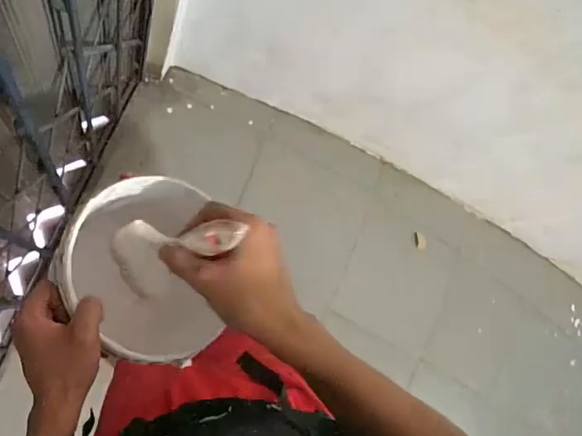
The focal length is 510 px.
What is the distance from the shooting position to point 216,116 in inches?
58.40

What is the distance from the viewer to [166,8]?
1.073m

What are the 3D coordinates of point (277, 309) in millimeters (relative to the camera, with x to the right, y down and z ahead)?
(-10, 70, 394)

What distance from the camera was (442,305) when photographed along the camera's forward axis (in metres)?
1.674

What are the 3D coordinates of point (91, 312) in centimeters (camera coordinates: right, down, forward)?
(-16.4, 7.9, 39.5)

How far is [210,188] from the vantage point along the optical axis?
4.715ft

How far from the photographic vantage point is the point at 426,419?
393 mm

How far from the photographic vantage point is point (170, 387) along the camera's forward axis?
0.613 m

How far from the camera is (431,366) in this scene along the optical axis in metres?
1.632

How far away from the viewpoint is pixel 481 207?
163.2cm

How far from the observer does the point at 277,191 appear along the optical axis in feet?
5.017
